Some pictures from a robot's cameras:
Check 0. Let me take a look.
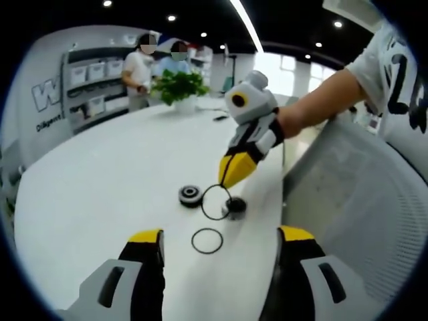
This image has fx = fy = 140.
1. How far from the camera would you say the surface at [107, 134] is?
56.9 cm
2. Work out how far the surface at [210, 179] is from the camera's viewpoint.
30.5 cm
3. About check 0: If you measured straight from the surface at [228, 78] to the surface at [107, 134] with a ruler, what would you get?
186.0 cm
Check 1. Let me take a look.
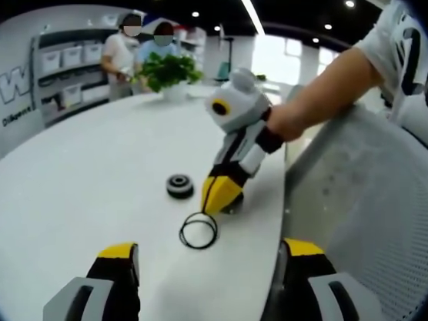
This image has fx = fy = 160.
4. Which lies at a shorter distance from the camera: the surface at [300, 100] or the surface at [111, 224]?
the surface at [111, 224]
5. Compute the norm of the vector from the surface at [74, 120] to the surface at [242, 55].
466.9 cm
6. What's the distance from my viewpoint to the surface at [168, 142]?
40.7 cm
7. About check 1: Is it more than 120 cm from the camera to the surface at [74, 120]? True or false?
false
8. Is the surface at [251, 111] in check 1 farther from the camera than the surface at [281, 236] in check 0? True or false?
true
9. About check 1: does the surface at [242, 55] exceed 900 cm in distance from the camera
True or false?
false
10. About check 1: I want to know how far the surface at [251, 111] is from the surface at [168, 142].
26.7 cm
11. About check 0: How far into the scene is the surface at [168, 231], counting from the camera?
18.9 cm
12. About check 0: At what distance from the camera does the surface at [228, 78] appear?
186.0 cm
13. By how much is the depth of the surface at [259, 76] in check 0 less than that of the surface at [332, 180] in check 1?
3.6 cm
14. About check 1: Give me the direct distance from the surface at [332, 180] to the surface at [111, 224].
35.1 cm
